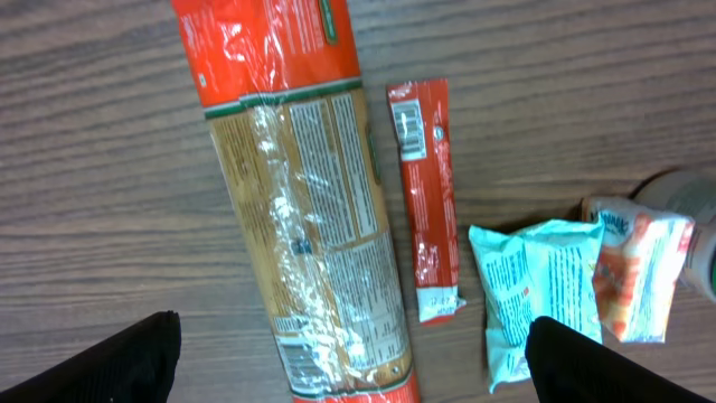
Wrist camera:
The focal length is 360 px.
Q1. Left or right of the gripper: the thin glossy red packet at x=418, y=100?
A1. right

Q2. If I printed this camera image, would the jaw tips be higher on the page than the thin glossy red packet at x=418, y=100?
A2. nope

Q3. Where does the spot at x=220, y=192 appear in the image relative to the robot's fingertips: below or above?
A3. above

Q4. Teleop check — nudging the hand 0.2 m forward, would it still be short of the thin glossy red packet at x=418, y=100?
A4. nope

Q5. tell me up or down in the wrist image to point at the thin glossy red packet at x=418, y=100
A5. up

